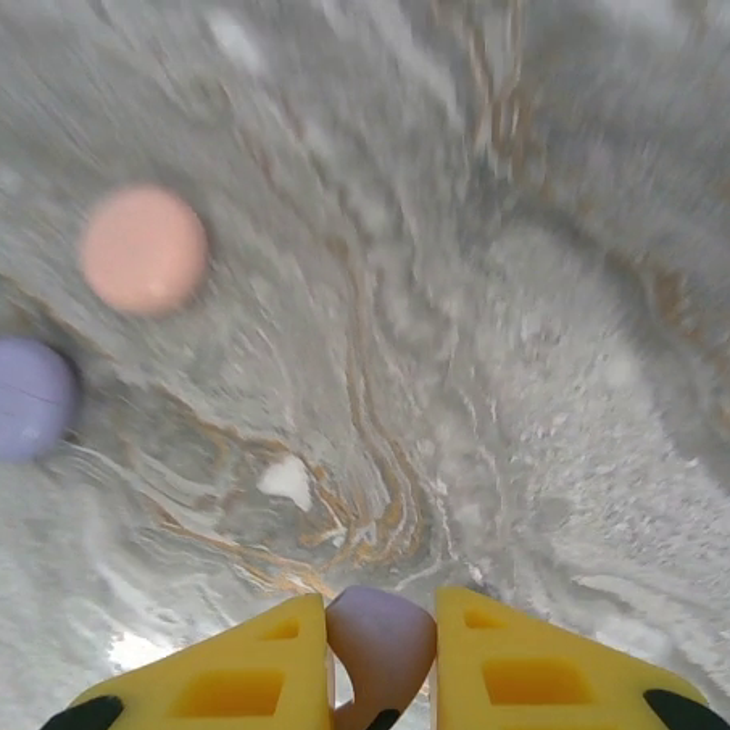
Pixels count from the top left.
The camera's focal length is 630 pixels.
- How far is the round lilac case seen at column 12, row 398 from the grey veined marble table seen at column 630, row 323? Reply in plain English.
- That's roughly 0.231 meters.
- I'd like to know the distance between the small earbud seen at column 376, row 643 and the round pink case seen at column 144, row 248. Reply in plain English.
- That's roughly 0.193 meters.
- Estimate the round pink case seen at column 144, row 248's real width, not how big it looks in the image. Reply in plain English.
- The round pink case seen at column 144, row 248: about 0.051 meters.
